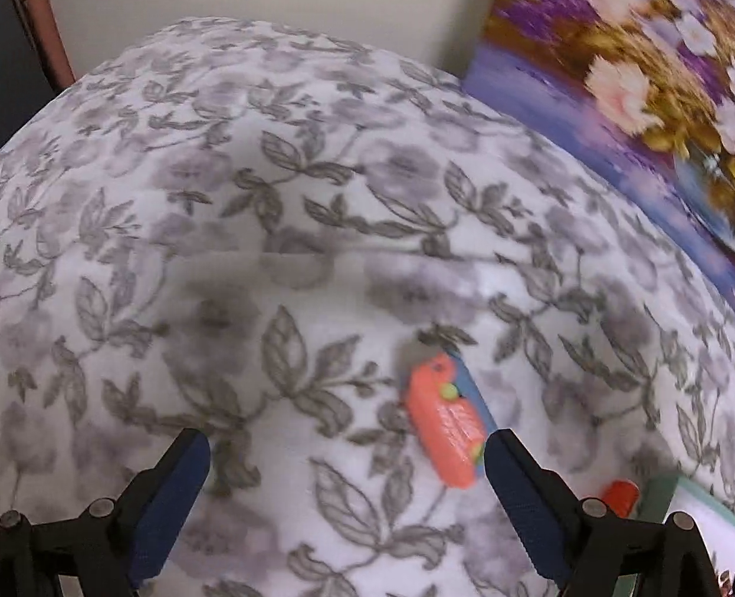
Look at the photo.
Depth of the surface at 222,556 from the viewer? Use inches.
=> about 5.8 in
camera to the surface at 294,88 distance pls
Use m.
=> about 0.316 m
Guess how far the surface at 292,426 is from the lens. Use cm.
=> about 18.5 cm
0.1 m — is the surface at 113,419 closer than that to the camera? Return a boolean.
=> false
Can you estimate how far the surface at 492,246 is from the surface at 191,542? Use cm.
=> about 27.3 cm
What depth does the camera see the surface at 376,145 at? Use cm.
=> about 28.5 cm
